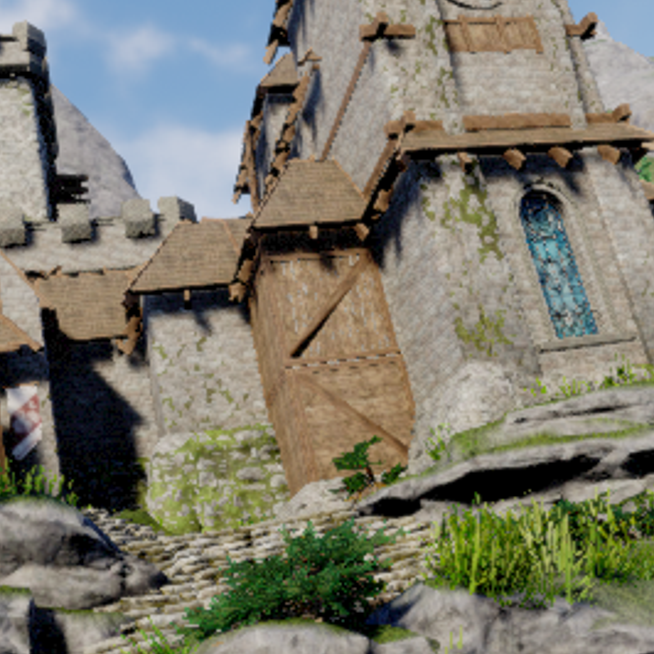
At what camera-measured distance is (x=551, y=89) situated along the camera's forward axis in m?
20.7

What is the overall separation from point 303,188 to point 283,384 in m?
5.76

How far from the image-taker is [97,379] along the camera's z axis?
78.9 ft

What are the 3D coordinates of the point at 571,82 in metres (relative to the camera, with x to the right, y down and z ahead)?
(6.11, -6.03, 20.59)

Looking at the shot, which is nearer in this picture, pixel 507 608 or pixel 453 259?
pixel 507 608

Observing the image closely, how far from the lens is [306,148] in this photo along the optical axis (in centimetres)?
2581

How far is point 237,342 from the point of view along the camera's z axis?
22.4 meters

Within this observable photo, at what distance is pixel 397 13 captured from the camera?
2070 centimetres

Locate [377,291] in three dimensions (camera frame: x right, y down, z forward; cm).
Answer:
(129, -85, 2063)

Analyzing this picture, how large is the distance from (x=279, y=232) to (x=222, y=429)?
549 centimetres

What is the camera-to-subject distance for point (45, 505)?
1239 centimetres

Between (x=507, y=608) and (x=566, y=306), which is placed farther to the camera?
(x=566, y=306)

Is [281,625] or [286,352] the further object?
[286,352]

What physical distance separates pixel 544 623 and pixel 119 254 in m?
34.4

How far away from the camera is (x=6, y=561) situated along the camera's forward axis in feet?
39.2

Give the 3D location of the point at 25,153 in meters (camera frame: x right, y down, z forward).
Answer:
(-17.16, -9.65, 45.60)

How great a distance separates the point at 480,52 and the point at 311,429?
10354 millimetres

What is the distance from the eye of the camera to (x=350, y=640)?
6.32 meters

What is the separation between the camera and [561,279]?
743 inches

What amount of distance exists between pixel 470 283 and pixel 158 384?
902 cm

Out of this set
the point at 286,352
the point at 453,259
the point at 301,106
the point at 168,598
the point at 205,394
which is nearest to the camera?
the point at 168,598

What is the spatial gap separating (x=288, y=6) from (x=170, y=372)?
1260 cm

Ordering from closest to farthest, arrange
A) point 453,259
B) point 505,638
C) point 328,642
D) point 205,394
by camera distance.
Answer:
1. point 328,642
2. point 505,638
3. point 453,259
4. point 205,394
